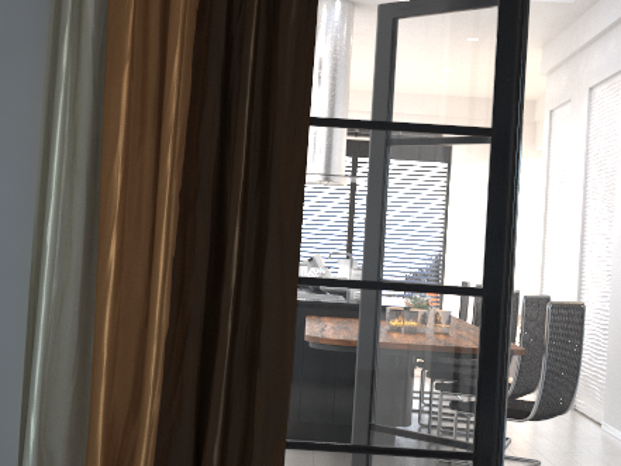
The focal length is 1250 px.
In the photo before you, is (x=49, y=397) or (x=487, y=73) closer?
(x=49, y=397)

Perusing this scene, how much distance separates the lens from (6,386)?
12.4 ft

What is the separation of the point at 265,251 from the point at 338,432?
0.73 metres

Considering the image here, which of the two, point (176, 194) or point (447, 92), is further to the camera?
point (447, 92)

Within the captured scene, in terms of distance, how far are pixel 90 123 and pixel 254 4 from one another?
603 millimetres

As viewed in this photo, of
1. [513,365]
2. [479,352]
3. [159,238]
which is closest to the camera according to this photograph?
[159,238]

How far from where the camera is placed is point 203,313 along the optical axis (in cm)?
367

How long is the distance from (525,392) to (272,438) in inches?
165

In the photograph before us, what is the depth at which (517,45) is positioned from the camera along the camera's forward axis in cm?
400

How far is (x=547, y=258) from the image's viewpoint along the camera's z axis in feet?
39.5

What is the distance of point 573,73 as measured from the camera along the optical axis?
36.6 feet

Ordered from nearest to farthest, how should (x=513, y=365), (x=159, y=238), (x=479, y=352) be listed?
(x=159, y=238) < (x=479, y=352) < (x=513, y=365)

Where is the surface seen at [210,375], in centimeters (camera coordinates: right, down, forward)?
(-30, 42, 370)

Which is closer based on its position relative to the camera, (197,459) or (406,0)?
(197,459)

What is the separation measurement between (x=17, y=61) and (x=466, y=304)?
62.9 inches

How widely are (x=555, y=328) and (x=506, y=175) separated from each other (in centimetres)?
251

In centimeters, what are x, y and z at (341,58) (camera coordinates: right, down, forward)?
(10, -56, 401)

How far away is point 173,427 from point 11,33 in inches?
50.9

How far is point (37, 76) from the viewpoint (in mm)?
3790

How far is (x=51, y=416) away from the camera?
3697 millimetres

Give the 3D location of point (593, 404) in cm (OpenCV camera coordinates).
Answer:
(221, 134, 982)

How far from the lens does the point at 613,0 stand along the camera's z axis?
956 centimetres

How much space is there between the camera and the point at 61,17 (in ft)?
12.3
